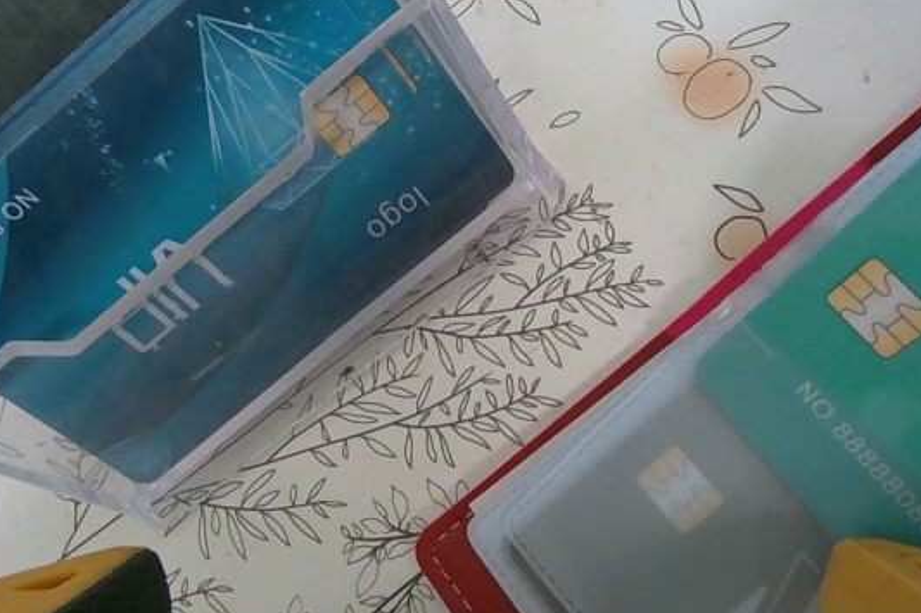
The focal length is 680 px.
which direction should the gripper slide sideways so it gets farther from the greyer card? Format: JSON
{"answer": "left"}
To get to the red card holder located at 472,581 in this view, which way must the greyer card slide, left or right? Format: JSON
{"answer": "left"}
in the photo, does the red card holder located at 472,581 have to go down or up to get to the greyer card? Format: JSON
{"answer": "up"}
